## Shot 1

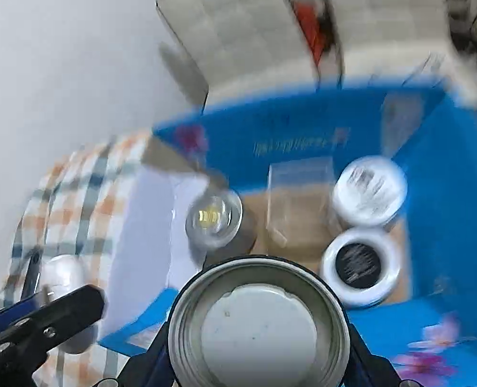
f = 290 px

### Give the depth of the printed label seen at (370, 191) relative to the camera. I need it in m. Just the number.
0.261

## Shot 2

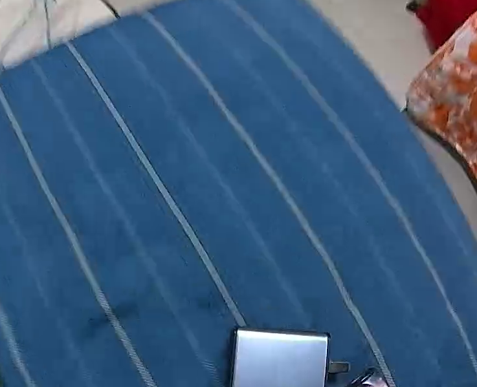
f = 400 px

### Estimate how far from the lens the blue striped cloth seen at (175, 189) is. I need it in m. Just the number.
0.258

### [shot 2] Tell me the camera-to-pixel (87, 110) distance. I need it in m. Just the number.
0.276

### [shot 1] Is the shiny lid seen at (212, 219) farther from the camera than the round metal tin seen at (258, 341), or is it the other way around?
shiny lid

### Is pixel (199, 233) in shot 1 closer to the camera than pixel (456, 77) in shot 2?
yes

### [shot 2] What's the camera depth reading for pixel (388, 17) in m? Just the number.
1.431

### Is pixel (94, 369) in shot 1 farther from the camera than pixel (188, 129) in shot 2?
yes

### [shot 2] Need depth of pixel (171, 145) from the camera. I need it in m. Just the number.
0.271

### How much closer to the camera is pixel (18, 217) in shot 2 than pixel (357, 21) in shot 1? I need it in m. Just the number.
0.556

